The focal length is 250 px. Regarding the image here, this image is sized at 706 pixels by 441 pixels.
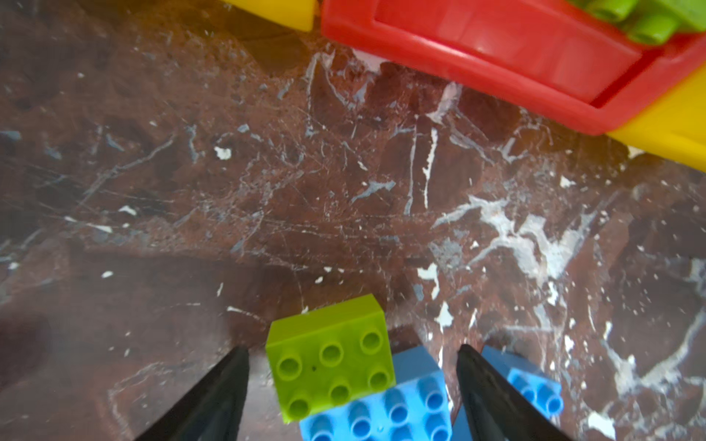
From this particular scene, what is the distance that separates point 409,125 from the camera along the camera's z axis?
11.6 cm

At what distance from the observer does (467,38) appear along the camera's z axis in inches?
3.10

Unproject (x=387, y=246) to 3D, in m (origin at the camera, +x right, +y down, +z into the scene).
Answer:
(0.017, 0.012, 0.119)

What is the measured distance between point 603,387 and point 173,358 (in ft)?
0.79

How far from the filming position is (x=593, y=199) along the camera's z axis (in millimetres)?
138

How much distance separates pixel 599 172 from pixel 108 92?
0.23m

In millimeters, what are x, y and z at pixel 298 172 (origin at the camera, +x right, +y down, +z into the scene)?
(-24, -19, 109)

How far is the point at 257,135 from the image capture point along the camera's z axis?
10.4 cm

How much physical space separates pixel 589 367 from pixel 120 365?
0.804ft

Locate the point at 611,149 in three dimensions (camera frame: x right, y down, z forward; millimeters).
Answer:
(144, -36, 137)

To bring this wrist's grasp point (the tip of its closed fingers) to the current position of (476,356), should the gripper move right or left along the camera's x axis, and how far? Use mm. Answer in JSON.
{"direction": "right", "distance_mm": 44}

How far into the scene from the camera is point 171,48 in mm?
96

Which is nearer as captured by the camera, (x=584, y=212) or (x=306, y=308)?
(x=306, y=308)

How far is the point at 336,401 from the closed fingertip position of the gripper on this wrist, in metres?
0.02

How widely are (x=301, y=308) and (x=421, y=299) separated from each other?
60 mm

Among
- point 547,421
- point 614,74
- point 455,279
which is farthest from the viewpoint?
point 455,279

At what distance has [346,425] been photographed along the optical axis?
0.10m

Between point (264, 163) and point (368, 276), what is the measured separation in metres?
0.07

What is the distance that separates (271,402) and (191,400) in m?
0.06

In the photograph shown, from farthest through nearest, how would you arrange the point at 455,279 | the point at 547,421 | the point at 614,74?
the point at 455,279 > the point at 614,74 > the point at 547,421

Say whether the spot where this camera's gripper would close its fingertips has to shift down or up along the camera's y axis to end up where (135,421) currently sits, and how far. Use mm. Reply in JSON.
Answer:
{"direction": "down", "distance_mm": 30}

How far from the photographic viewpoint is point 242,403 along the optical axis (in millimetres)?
92

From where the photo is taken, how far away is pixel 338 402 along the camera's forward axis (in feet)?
0.32

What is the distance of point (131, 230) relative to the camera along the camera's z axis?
99 mm

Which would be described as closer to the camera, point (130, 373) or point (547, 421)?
point (547, 421)

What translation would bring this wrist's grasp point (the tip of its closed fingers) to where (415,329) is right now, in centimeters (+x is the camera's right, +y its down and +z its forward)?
(3.3, 0.2, 3.2)

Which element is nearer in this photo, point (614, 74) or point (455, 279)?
point (614, 74)
